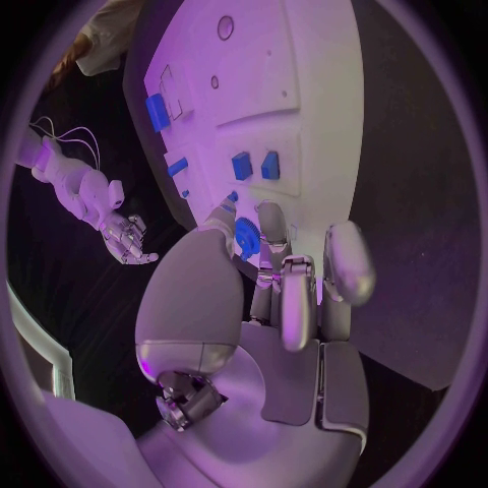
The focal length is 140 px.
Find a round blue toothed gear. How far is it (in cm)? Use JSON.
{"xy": [248, 236], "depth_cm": 22.5}
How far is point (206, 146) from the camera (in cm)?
18.7
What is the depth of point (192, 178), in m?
0.259
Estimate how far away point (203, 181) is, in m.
0.241
